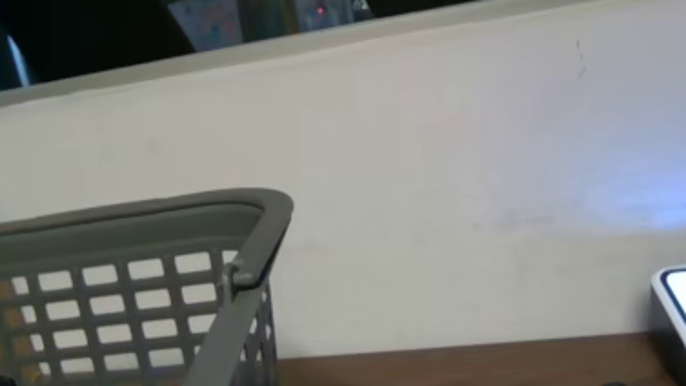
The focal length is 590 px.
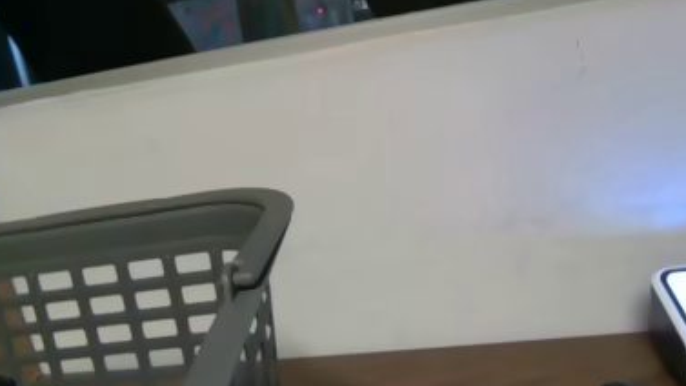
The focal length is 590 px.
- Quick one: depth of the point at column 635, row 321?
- ~669 mm
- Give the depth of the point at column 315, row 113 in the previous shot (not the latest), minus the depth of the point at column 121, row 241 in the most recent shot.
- 251 mm
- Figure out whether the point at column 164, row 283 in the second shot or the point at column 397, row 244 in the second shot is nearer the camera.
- The point at column 164, row 283 in the second shot
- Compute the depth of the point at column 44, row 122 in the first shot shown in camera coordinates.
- ~671 mm
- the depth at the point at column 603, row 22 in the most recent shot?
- ~592 mm
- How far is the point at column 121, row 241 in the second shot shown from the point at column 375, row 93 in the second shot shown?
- ~332 mm
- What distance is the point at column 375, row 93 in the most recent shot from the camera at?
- ~630 mm
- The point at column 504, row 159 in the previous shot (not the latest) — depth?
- ~636 mm
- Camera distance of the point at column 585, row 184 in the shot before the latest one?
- ~635 mm
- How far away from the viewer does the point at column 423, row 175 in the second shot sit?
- ~649 mm
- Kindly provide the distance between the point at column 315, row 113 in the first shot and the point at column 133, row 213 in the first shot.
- ~293 mm
